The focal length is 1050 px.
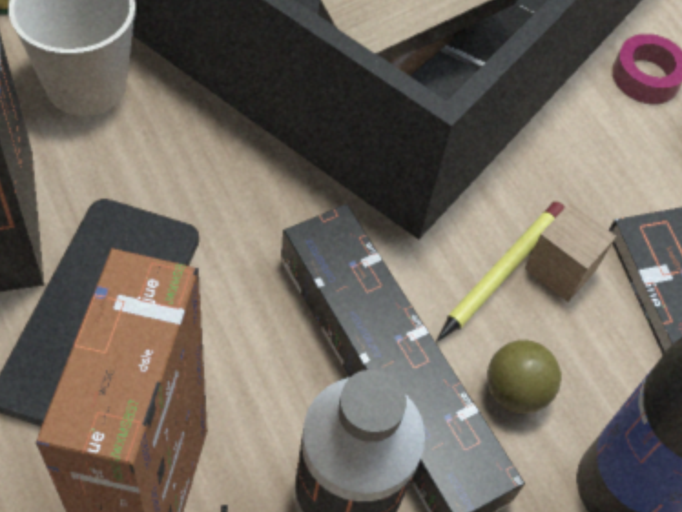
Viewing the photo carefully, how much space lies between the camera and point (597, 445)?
1.871ft

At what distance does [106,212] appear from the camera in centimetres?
65.6

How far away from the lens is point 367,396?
18.66 inches

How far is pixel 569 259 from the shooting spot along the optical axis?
63.1 centimetres

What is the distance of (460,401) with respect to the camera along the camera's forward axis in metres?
0.580

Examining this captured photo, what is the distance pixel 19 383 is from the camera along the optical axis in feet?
1.945

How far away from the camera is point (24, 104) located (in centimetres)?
70.3

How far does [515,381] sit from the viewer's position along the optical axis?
0.588 meters
